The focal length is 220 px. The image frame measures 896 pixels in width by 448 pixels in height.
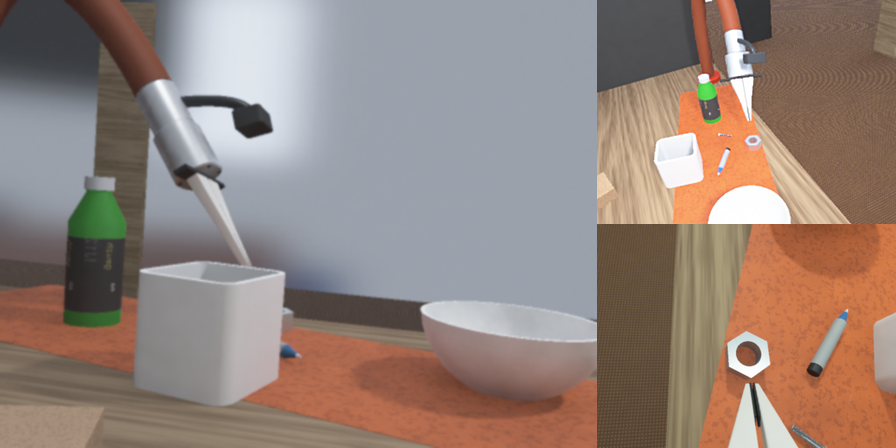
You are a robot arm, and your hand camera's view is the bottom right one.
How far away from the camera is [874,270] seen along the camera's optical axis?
0.30 meters

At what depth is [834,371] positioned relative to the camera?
24.1 cm

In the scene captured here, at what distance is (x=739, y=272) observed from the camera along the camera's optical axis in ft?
0.84

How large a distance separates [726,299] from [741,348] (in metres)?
0.06

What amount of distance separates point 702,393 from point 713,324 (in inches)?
2.77

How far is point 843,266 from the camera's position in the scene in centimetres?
29.0

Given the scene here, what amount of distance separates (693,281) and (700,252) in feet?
0.13

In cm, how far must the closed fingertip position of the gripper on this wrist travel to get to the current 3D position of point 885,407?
16.9

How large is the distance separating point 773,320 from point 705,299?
78mm

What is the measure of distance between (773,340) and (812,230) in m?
0.17

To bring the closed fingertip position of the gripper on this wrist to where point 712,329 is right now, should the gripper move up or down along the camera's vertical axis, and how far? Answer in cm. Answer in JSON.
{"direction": "up", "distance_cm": 4.3}

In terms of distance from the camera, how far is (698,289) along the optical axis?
0.24 meters

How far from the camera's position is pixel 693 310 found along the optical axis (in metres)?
0.23

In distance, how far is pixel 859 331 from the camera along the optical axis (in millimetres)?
264

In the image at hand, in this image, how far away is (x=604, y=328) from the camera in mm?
827

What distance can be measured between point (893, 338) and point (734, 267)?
18.5 centimetres

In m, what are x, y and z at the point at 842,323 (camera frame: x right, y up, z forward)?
(0.102, 0.013, 0.245)

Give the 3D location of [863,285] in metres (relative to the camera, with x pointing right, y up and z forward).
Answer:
(0.145, 0.063, 0.286)

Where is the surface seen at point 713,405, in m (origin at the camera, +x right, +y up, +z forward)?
(-0.031, -0.065, 0.203)

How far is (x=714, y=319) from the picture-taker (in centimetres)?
23.1
